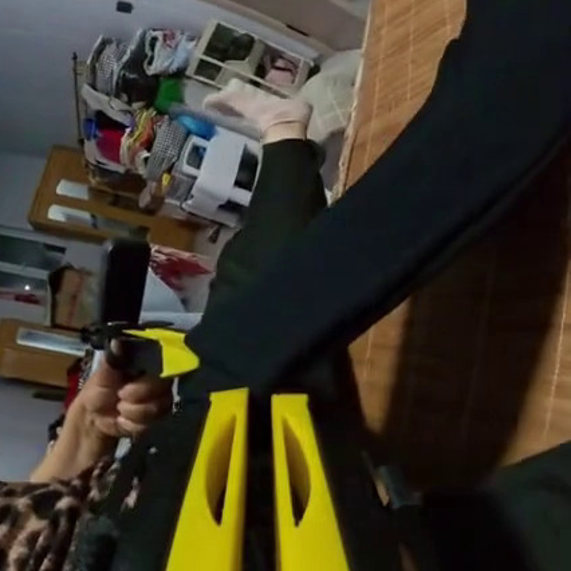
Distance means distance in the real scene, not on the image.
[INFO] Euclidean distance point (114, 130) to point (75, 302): 1.80 meters
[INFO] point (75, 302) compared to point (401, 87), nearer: point (401, 87)
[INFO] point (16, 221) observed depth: 3.93 meters
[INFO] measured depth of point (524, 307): 0.25 meters
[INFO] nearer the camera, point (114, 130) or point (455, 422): point (455, 422)
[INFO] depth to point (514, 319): 0.25 meters
